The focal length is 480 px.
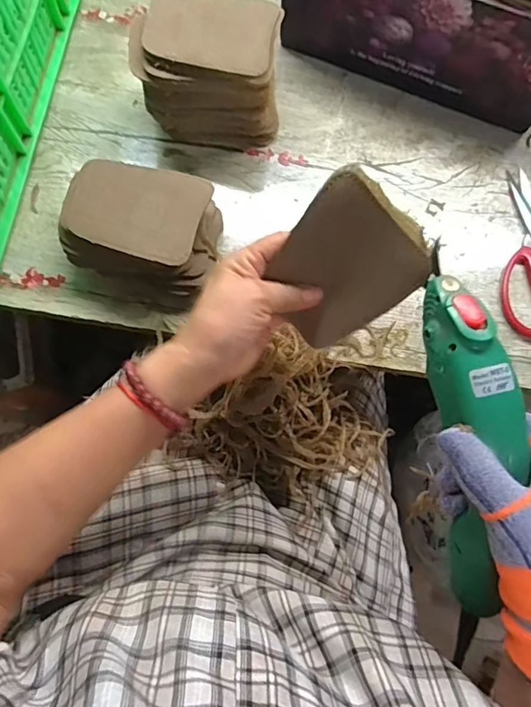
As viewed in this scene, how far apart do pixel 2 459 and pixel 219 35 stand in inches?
16.26

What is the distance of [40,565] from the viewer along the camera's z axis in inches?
12.07

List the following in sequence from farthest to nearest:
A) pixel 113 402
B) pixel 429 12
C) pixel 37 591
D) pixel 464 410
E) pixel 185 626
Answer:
1. pixel 429 12
2. pixel 37 591
3. pixel 113 402
4. pixel 464 410
5. pixel 185 626

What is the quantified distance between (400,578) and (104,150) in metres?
0.54

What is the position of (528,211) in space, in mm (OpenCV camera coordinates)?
(284, -154, 516)

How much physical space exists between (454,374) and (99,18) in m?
0.60

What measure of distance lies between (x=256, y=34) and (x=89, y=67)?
0.22 meters

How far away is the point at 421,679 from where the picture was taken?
27.0 cm

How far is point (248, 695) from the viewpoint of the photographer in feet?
0.70

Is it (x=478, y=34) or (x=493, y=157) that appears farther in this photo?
(x=493, y=157)

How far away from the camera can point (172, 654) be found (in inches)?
8.80

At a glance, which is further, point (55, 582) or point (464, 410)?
point (55, 582)

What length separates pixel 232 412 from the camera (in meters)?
0.43

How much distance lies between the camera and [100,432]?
1.030 ft

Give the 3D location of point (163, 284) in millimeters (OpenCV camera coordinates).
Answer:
(-94, -64, 443)

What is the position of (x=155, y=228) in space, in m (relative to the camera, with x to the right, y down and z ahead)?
(-0.097, -0.110, 0.420)

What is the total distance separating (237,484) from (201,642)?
22.9cm

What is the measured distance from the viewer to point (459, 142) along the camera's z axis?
0.54 m

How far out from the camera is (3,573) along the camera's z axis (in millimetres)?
292

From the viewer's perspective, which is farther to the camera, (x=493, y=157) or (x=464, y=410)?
(x=493, y=157)

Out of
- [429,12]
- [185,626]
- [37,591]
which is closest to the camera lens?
[185,626]

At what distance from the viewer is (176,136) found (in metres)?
0.52

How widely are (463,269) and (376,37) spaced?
265mm
